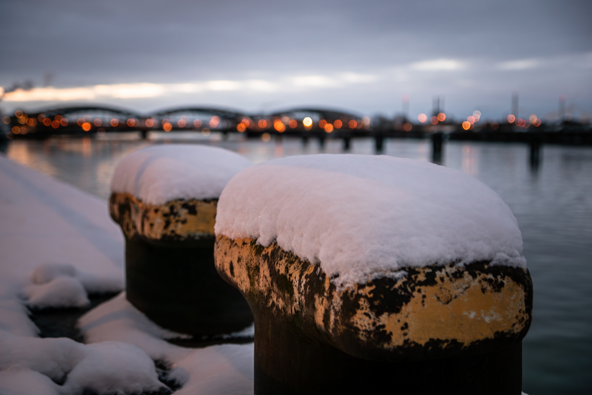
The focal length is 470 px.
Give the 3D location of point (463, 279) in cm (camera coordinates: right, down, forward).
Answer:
(61, 30, 173)

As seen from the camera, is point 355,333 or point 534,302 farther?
point 534,302

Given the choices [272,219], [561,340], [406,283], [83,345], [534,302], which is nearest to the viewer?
[406,283]

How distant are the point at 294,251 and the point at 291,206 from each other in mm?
212

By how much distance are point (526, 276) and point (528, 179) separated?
25121mm

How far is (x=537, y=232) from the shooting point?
10.7 m

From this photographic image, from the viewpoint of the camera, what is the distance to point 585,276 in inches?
285

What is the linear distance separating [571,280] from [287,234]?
6488mm

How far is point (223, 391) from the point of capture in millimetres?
3006

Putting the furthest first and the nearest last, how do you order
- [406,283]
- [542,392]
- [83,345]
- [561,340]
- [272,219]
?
[561,340] → [542,392] → [83,345] → [272,219] → [406,283]

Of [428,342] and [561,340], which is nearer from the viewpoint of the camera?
[428,342]

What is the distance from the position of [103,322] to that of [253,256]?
246cm

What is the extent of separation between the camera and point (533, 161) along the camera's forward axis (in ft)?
110

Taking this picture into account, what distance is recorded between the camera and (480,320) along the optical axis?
1.74m

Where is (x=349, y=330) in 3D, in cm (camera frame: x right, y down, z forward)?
(19, 48, 170)

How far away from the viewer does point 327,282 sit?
1815mm

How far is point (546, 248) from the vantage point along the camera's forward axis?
29.9 feet

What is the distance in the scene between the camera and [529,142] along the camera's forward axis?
123ft

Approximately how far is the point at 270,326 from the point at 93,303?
3.34 metres

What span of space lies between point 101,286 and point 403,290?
452 centimetres

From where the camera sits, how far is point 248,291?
256cm

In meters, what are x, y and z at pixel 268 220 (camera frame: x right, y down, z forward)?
(-0.13, 0.11, 2.34)
